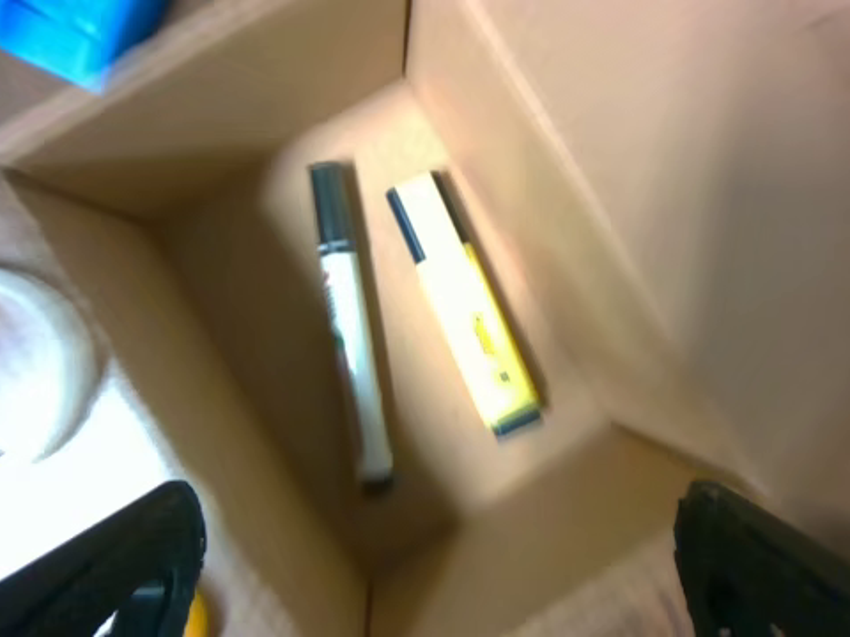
To come in line with the gripper, should the box at column 144, row 177 be moved right or left in this photo?
right
What camera-frame translation would place the box at column 144, row 177 exactly where the blue eraser at column 69, row 36 is (left/right, up/down, forward/back)? (in cm)
5 left, 7 up, 3 forward
